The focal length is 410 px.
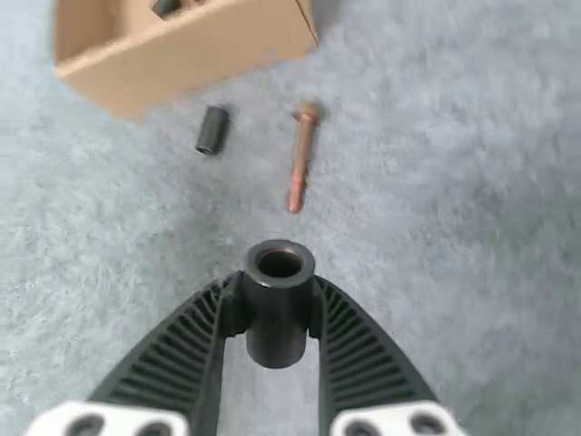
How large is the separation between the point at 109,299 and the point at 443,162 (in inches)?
10.39

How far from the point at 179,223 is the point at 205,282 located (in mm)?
52

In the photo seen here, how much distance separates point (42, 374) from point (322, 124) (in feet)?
0.95

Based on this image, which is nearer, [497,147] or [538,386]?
[538,386]

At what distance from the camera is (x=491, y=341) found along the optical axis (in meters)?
0.23

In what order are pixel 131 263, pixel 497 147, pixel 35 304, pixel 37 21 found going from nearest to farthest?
pixel 497 147
pixel 131 263
pixel 35 304
pixel 37 21

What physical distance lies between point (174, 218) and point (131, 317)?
0.264ft

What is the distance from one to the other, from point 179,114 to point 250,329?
0.846ft

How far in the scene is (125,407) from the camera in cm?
7.6

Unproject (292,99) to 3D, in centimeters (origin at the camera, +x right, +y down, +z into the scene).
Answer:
(-0.5, -8.8, 30.3)

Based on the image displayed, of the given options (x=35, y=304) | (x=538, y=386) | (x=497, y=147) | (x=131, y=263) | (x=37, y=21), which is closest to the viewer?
(x=538, y=386)

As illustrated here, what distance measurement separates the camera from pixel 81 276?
334 millimetres

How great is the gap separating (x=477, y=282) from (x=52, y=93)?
1.343 ft

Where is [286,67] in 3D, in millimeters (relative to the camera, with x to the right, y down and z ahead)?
(-10, -114, 311)

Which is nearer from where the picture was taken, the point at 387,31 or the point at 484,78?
the point at 484,78

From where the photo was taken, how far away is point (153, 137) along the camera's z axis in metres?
0.34

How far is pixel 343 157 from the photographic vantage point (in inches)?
10.98

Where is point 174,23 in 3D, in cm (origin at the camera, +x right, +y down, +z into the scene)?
(-8.0, -12.6, 26.5)

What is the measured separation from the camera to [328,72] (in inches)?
11.73

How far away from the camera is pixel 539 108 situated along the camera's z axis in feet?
0.80

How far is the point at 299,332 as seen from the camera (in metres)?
0.12

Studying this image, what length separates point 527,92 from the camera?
247 millimetres

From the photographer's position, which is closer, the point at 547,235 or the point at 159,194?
the point at 547,235
